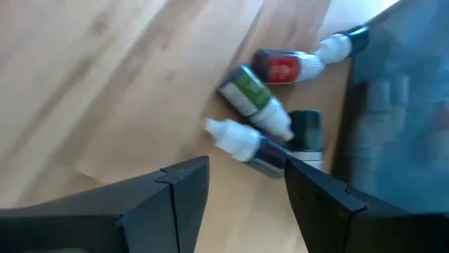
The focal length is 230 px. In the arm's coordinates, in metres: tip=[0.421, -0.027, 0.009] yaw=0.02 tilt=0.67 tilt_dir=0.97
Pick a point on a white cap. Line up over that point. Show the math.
White cap: at (245, 143)
Going straight down, the gripper lands at: (248, 164)
Error right in the image ≈ -0.003 m
Error up in the image ≈ 0.010 m
Image right, in the arm's axes = (cos(yaw), sin(yaw)) = (cos(0.02), sin(0.02)) = (1.000, 0.020)
Image up, in the arm's axes = (-sin(yaw), cos(yaw)) = (-0.020, 1.000)
Move = error right * image right + error up * image up = -0.003 * (1.000, 0.020) + 0.010 * (-0.020, 1.000) = (-0.003, 0.010) m
Target = tip + move = (0.421, -0.027) + (-0.003, 0.010) = (0.418, -0.017) m
Distance to move = sqrt((-0.003)^2 + 0.010^2) = 0.010 m
Lined up before the move (within 0.02 m)? 0.010 < 0.02, so yes
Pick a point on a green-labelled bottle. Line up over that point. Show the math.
Green-labelled bottle: at (254, 98)
Going straight down, the gripper lands at: (248, 164)
Error right in the image ≈ 0.002 m
Error up in the image ≈ 0.032 m
Image right, in the arm's axes = (cos(yaw), sin(yaw)) = (cos(0.02), sin(0.02)) = (1.000, 0.020)
Image up, in the arm's axes = (-sin(yaw), cos(yaw)) = (-0.020, 1.000)
Move = error right * image right + error up * image up = 0.002 * (1.000, 0.020) + 0.032 * (-0.020, 1.000) = (0.001, 0.032) m
Target = tip + move = (0.421, -0.027) + (0.001, 0.032) = (0.422, 0.005) m
Distance to move = sqrt(0.001^2 + 0.032^2) = 0.032 m
Lined up before the move (within 0.02 m)? 0.032 >= 0.02, so no
